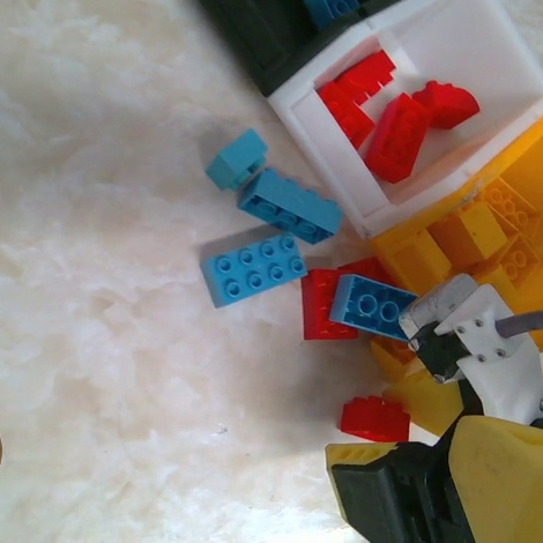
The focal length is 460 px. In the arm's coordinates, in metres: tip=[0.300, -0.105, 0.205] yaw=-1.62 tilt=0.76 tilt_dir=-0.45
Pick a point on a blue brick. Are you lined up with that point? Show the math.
Blue brick: pixel (238, 274)
Spot straight below the gripper: (111, 395)
Offset right in the picture ≈ 0.071 m
Offset up in the picture ≈ 0.075 m
Picture right, in the arm's axes = (cos(yaw), sin(yaw)) = (cos(-1.62), sin(-1.62)) = (-0.049, -0.999)
Picture up, in the arm's axes = (-sin(yaw), cos(yaw)) = (0.999, -0.049)
Move = offset right × picture right + offset up × picture up = 0.071 × (-0.049, -0.999) + 0.075 × (0.999, -0.049) = (0.071, -0.075) m
Target = tip + move = (0.300, -0.105) + (0.071, -0.075) = (0.371, -0.180) m
Length of the move = √(0.071² + (-0.075)²) = 0.103 m
Lined up (within 0.02 m)? 0.103 ≥ 0.02, so no
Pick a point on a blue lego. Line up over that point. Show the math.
Blue lego: pixel (366, 305)
Spot straight below the gripper: (111, 395)
Offset right in the picture ≈ 0.153 m
Offset up in the picture ≈ 0.057 m
Picture right, in the arm's axes = (cos(yaw), sin(yaw)) = (cos(-1.62), sin(-1.62)) = (-0.049, -0.999)
Picture up, in the arm's axes = (-sin(yaw), cos(yaw)) = (0.999, -0.049)
Move = offset right × picture right + offset up × picture up = 0.153 × (-0.049, -0.999) + 0.057 × (0.999, -0.049) = (0.049, -0.156) m
Target = tip + move = (0.300, -0.105) + (0.049, -0.156) = (0.349, -0.261) m
Length of the move = √(0.049² + (-0.156)²) = 0.164 m
Already lined up (within 0.02 m)? 0.164 ≥ 0.02, so no
